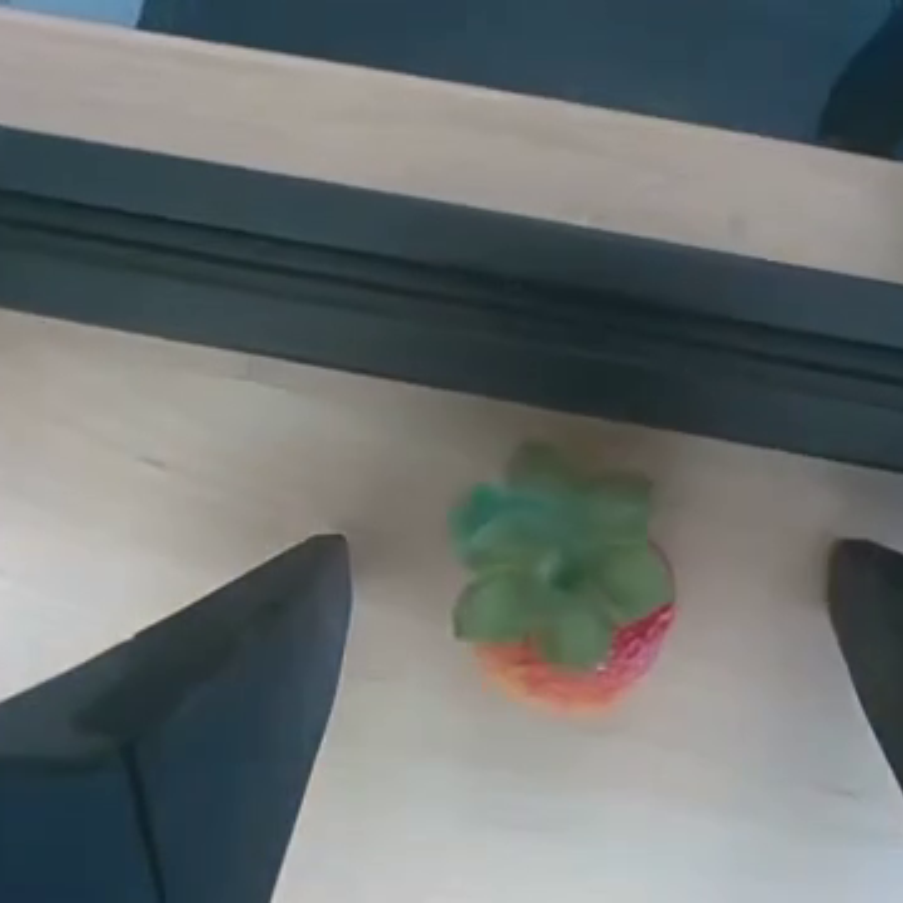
### Is it the black frame rail at 374,264 or the toy strawberry at 565,603 that's closer to the gripper fingers?
the toy strawberry

